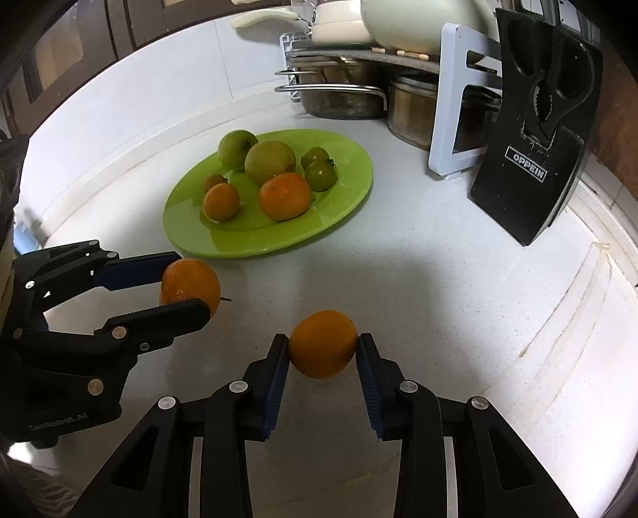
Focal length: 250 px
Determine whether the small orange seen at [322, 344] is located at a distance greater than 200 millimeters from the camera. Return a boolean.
False

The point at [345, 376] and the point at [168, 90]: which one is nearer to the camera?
The point at [345, 376]

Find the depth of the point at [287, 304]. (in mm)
~161 millimeters

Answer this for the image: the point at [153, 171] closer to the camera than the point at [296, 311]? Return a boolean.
False

